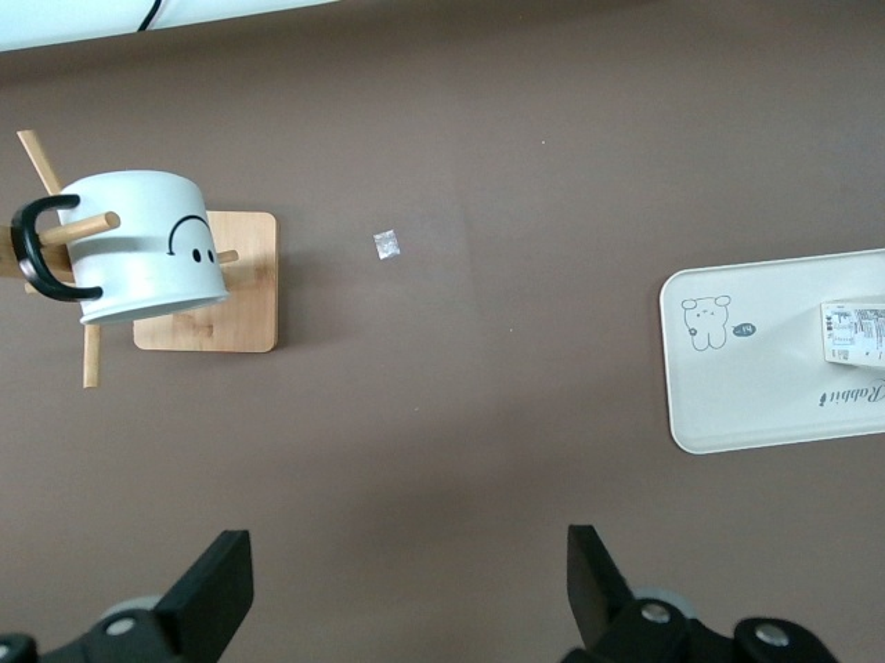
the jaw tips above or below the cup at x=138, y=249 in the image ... below
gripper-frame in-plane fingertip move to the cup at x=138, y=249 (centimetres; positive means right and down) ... -18.3, -10.2
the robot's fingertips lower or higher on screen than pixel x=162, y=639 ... higher
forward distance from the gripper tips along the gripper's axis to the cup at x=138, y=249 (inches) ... 7.0
